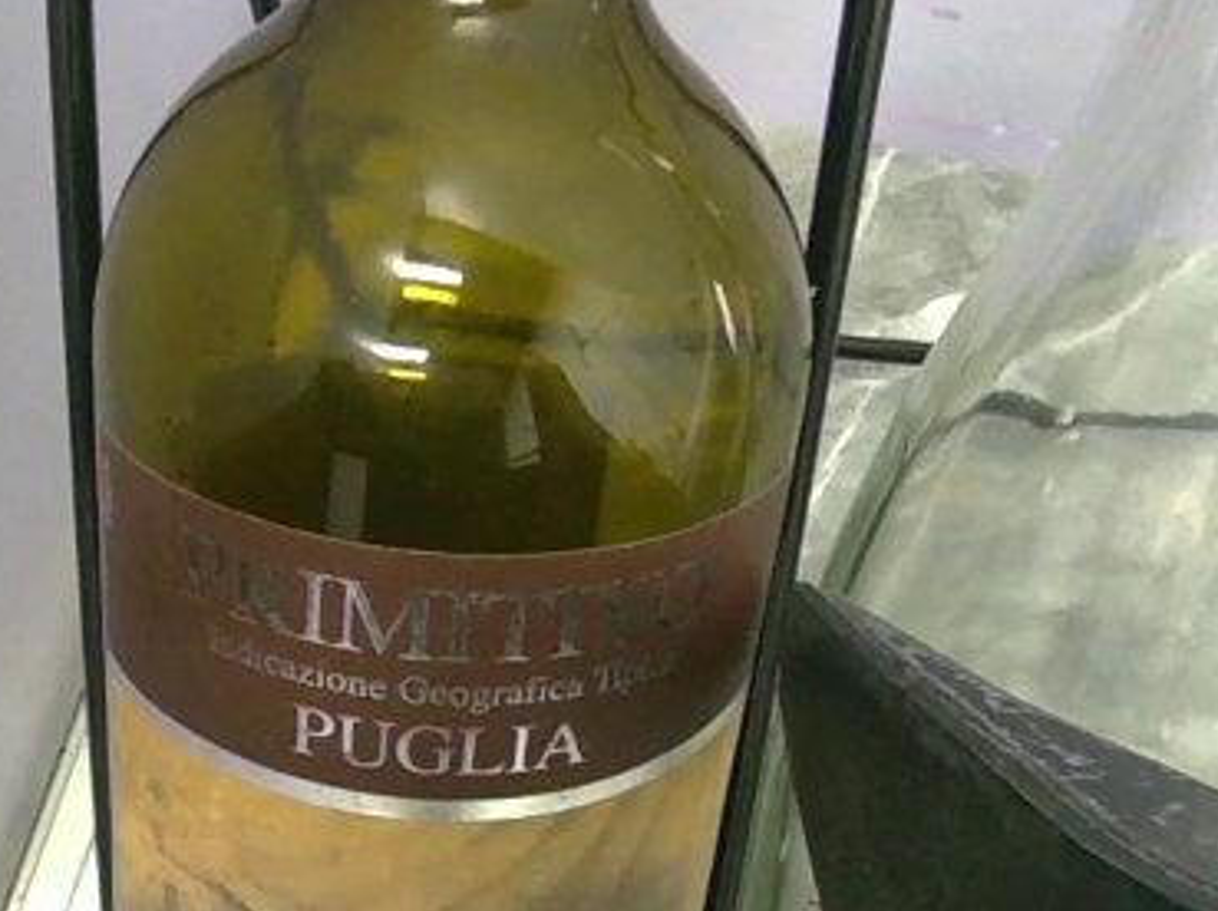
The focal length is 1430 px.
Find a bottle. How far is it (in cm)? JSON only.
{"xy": [450, 292], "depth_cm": 11.7}
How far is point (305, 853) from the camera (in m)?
0.137
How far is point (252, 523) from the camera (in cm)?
12.3
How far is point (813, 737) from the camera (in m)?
0.137
